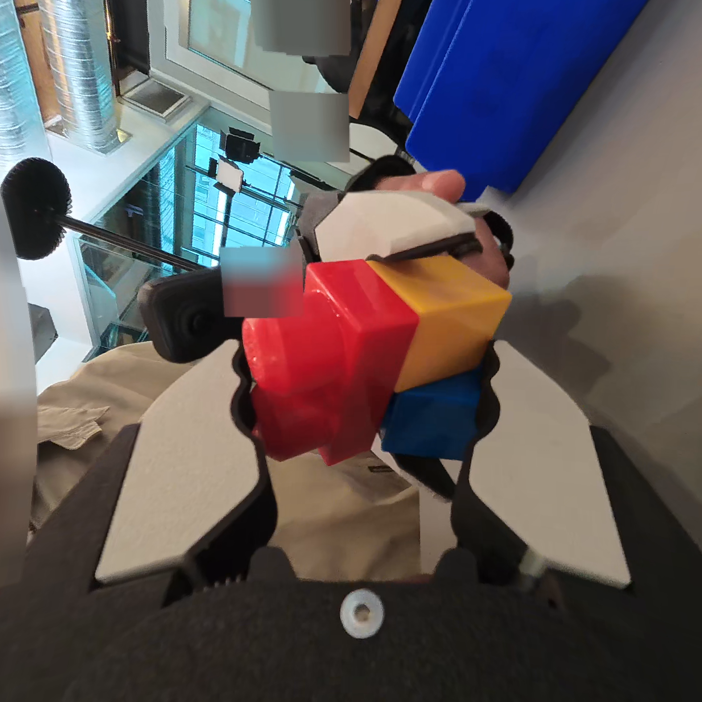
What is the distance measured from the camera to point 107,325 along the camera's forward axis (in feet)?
13.16

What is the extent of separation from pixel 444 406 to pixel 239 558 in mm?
74

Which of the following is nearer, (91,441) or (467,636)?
(467,636)

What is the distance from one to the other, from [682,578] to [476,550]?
0.105 ft

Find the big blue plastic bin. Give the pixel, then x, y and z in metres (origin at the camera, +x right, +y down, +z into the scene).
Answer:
(542, 52), at (0.126, -0.194, 0.236)

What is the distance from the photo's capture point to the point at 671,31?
0.20 m

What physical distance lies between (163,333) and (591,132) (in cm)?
28.9

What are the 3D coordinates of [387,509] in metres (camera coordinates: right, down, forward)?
(0.039, 0.160, 0.353)

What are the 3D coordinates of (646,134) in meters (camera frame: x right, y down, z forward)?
(0.160, -0.116, 0.190)

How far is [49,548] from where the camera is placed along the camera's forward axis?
2.43 inches

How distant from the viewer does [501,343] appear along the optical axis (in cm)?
11.6

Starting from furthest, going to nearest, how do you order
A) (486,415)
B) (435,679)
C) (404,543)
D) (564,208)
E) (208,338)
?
1. (404,543)
2. (564,208)
3. (208,338)
4. (486,415)
5. (435,679)

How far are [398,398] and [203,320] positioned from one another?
0.419 ft

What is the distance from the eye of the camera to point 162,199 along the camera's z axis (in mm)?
4567

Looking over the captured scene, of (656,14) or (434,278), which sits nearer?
(434,278)

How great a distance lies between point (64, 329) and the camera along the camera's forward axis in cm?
348.7

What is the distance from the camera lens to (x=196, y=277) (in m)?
0.19

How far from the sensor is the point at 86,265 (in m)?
3.73
